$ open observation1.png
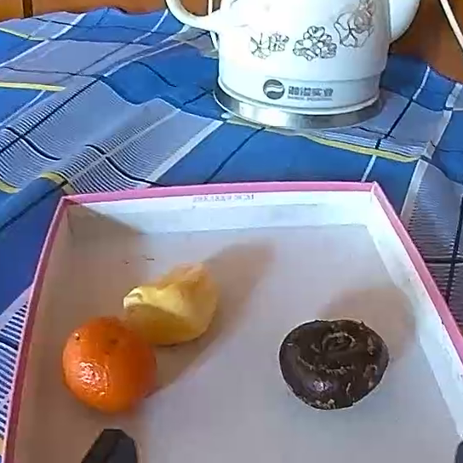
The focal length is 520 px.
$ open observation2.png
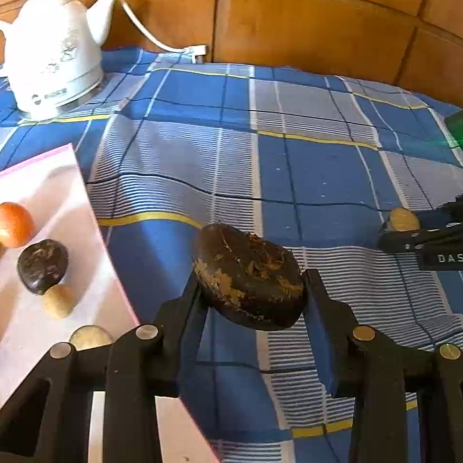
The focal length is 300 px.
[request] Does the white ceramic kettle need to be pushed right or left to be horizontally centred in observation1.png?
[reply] left
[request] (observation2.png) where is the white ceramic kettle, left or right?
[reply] left
